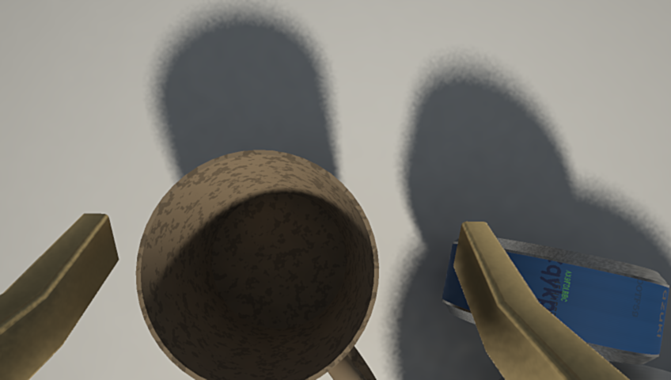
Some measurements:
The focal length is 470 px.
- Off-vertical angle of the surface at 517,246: 32°
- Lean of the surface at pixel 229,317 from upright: 8°
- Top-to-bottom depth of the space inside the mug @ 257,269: 7 cm
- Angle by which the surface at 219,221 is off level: 82°
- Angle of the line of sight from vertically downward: 6°
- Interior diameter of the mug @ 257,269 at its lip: 9 cm
